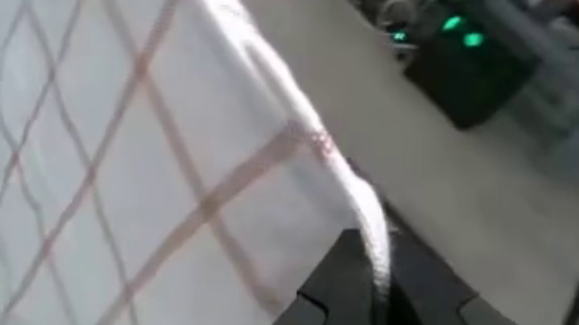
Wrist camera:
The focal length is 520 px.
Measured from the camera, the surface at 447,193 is 258 cm away.
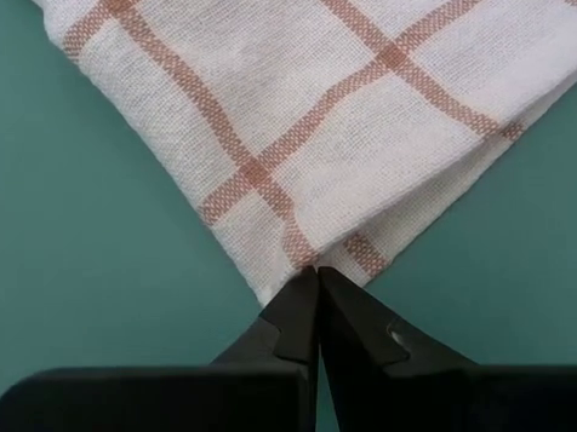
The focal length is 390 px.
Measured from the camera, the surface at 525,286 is 12 cm away.
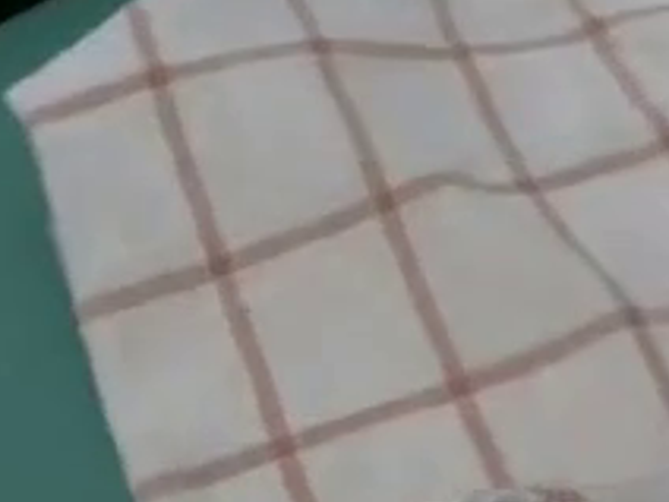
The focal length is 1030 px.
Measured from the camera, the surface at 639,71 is 37 cm away.
